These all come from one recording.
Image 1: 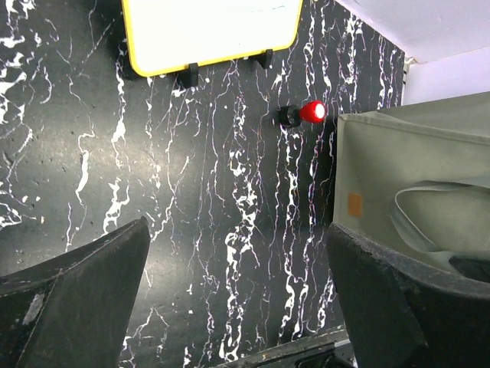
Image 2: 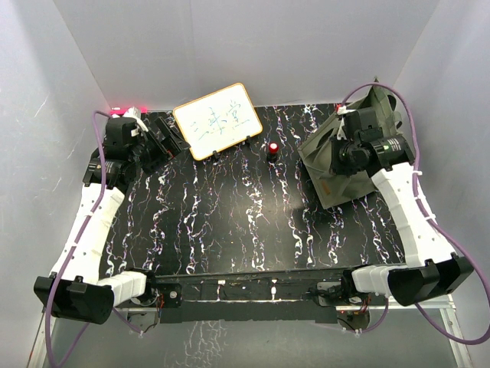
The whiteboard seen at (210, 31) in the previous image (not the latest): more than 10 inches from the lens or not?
Yes
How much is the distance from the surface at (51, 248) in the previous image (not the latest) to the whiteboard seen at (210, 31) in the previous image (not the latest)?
12.9 inches
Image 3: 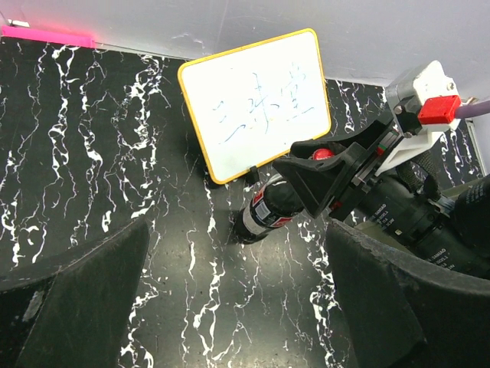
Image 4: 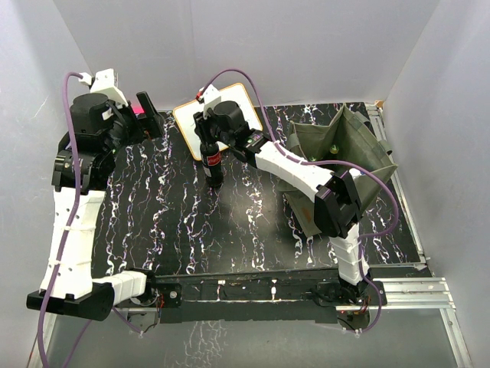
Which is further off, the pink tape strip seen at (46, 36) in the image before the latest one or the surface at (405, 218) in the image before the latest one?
The pink tape strip seen at (46, 36) in the image before the latest one
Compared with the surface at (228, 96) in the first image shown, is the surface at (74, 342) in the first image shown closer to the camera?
Yes
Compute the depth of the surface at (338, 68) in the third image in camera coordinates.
28.1 inches
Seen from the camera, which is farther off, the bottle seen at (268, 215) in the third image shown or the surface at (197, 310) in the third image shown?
The surface at (197, 310) in the third image shown
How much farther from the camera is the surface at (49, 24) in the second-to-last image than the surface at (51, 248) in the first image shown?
9.2 inches
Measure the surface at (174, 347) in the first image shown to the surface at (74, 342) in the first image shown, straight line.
15.6 inches
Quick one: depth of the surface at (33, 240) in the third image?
18.1 inches
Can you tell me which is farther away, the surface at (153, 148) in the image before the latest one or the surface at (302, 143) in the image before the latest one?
The surface at (153, 148) in the image before the latest one
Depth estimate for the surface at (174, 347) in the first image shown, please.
16.9 inches
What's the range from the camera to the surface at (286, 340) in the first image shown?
22.5 inches
